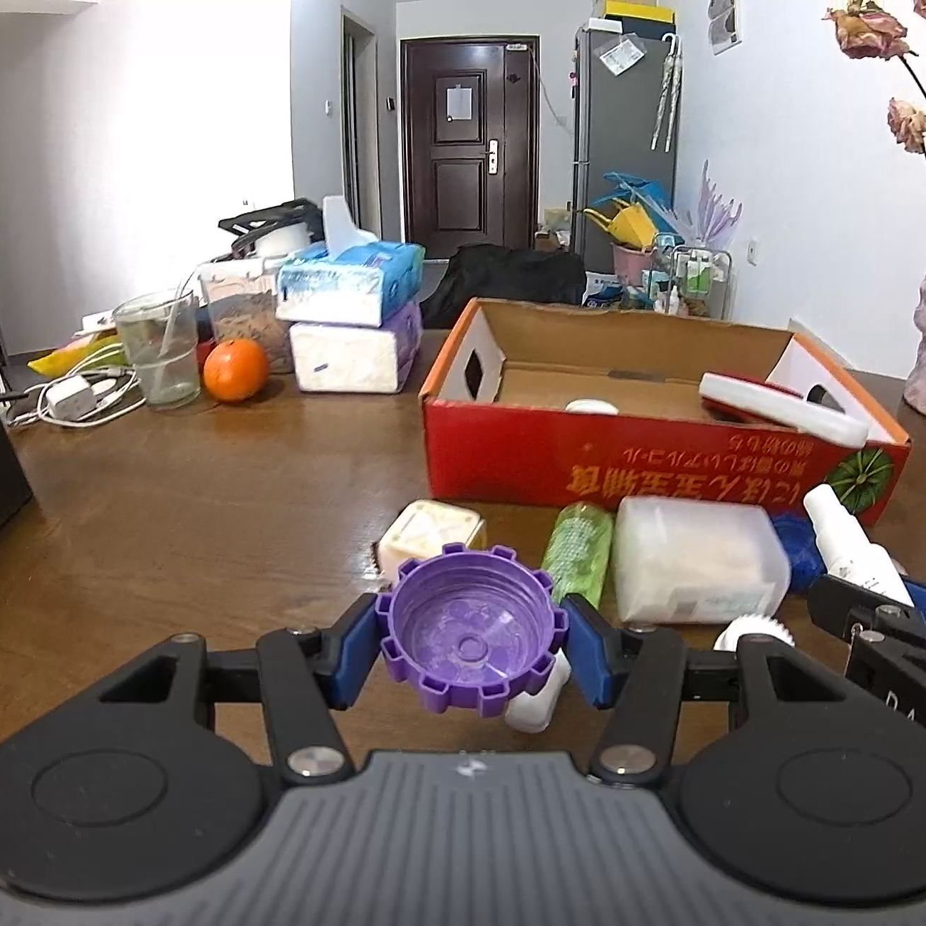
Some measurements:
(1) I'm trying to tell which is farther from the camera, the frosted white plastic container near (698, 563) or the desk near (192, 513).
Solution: the desk
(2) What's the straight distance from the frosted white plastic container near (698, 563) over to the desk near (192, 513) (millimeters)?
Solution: 311 mm
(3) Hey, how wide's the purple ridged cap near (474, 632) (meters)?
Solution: 0.049 m
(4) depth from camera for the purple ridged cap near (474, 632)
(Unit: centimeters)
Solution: 14.9 cm
